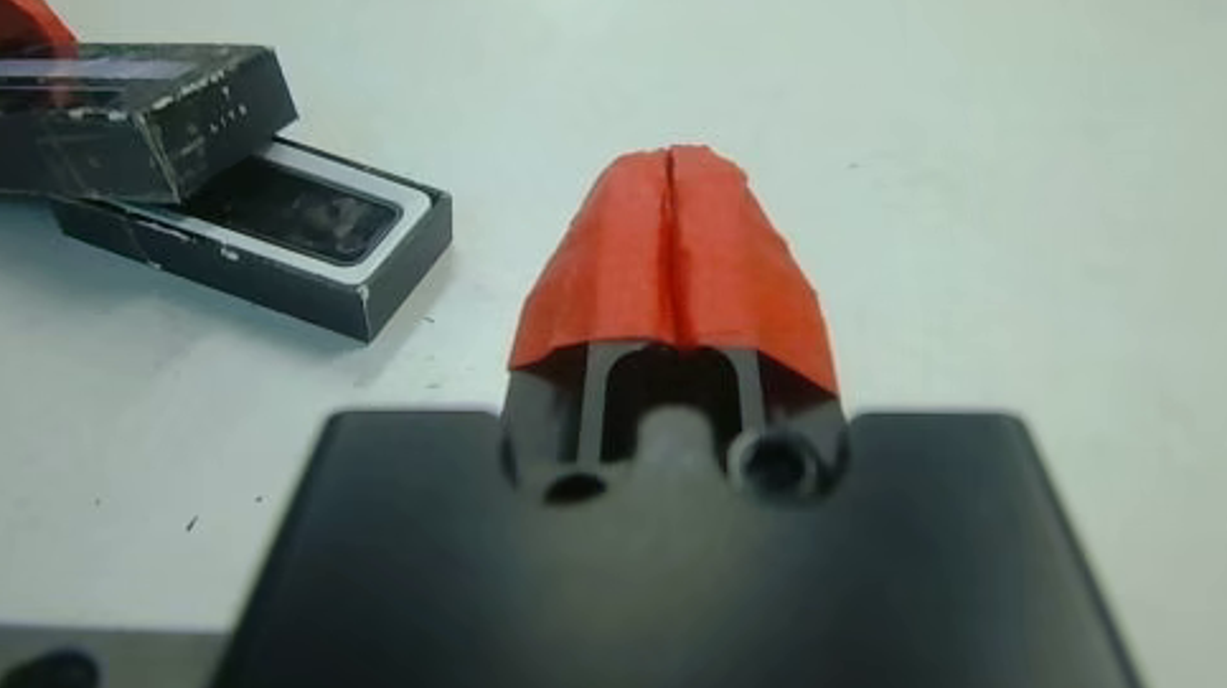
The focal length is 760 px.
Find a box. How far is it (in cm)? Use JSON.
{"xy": [209, 255], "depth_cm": 21.0}
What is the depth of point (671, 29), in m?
0.383
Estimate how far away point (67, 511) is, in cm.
16.9
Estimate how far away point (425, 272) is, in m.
0.235
